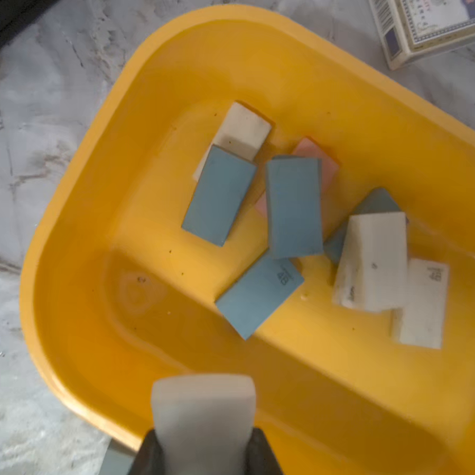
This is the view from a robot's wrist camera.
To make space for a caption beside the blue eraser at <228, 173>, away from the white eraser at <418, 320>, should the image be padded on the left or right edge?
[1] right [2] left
[2] left
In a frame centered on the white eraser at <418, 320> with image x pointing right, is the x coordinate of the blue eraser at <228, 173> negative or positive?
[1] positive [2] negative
[2] negative
